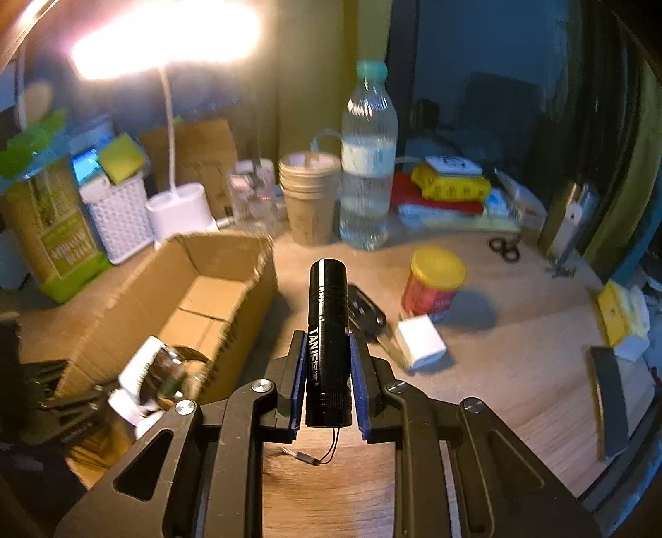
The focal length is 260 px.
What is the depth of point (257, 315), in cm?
21.7
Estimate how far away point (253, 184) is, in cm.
27.8
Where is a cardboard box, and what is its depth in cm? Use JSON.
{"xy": [203, 294], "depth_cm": 26.8}
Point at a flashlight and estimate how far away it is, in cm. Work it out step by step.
Position in the image: (329, 361)
Edges: (306, 343), (349, 343)
Size in pixels = 349 − 306 = 43 px
True size ≈ 1.9 cm
Distance = focal length × true size / size in pixels = 260 × 1.9 / 43 = 11.5 cm
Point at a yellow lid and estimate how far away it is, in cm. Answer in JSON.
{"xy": [437, 267], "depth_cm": 22.5}
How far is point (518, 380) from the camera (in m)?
0.189
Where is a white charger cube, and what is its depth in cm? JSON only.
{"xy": [421, 344], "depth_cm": 20.9}
